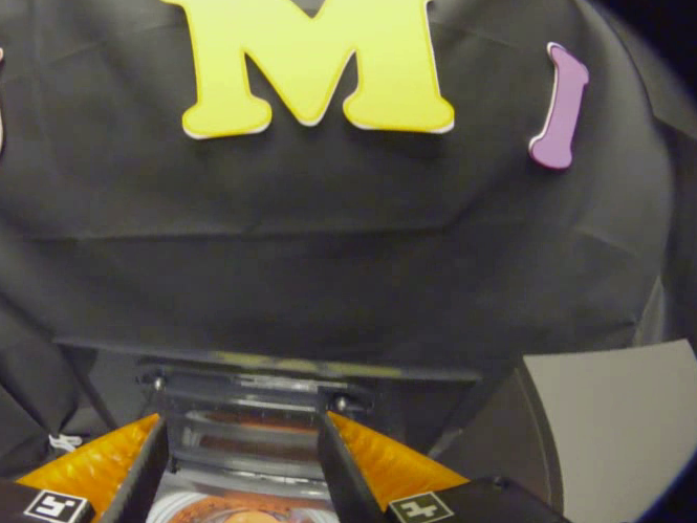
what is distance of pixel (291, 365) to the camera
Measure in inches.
9.7in.
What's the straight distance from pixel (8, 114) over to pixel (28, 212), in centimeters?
22.9cm.
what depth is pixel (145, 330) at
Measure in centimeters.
61.3cm.
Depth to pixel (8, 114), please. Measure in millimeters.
286mm.
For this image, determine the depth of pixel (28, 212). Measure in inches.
15.8in.
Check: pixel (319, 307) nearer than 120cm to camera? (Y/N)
Y.
